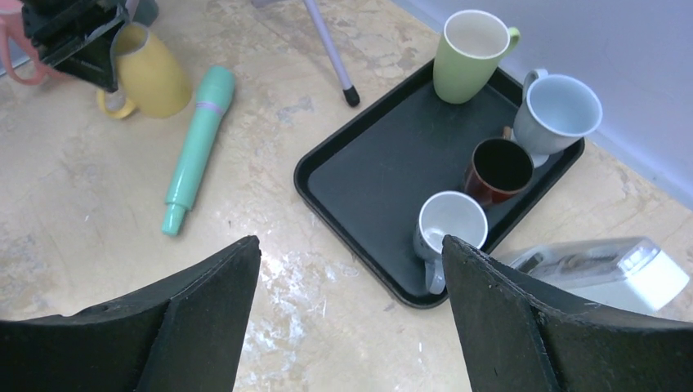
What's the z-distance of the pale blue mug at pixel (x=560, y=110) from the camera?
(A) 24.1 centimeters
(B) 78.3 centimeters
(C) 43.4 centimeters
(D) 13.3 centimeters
(C)

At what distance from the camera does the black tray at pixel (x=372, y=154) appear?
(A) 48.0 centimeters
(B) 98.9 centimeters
(A)

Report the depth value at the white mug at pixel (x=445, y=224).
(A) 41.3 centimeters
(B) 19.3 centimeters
(A)

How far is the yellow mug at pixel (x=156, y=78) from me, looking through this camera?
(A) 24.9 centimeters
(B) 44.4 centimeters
(B)

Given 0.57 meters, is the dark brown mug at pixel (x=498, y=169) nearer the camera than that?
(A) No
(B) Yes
(B)

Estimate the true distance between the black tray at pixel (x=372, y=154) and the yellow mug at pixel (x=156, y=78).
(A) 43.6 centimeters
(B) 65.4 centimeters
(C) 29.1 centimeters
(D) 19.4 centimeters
(C)

